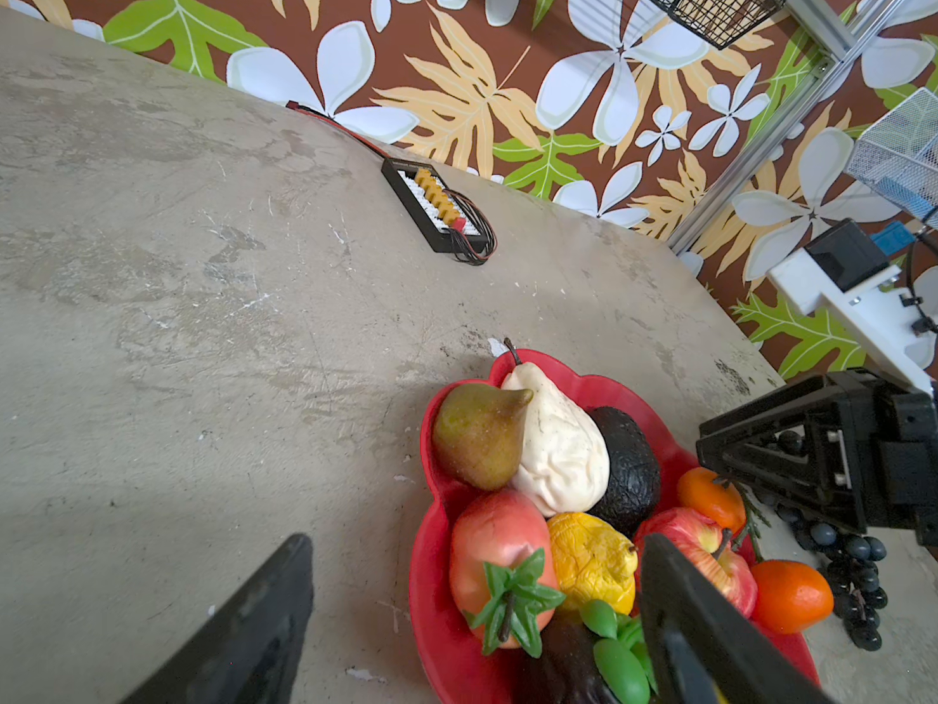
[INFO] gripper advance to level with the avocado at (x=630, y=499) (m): 0.13
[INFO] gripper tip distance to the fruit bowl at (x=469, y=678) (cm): 12
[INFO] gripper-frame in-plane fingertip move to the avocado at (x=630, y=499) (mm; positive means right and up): (98, -127)
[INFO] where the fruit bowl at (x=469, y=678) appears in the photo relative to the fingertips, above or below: below
